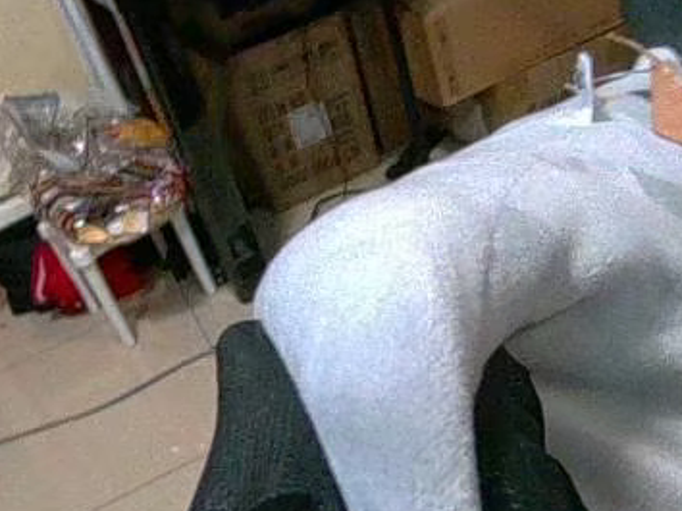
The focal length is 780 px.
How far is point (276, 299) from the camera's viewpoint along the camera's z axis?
0.242 feet

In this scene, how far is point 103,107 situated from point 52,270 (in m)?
0.350

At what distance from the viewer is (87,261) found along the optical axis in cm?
139.7

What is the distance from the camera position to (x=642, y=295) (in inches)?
4.10

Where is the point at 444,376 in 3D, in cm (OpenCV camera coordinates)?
(0.8, 1.0, 6.1)

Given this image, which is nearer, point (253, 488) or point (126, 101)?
point (253, 488)

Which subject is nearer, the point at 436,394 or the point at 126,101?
the point at 436,394

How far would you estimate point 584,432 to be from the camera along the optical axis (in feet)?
0.351

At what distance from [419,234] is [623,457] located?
56mm

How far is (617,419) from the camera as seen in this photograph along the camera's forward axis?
10.8cm

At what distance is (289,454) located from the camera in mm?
65

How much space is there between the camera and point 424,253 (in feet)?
0.224

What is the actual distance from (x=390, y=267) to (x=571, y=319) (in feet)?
0.150

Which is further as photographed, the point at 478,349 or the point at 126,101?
the point at 126,101

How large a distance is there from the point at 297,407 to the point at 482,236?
2.5 cm

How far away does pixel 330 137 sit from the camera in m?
1.732

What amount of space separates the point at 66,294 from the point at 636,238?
161.8 centimetres

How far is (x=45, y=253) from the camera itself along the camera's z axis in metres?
1.598

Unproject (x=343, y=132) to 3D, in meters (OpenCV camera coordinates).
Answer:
(0.005, -0.270, 1.738)

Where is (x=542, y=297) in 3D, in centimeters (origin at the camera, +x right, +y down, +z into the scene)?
(2.3, 0.5, 8.9)
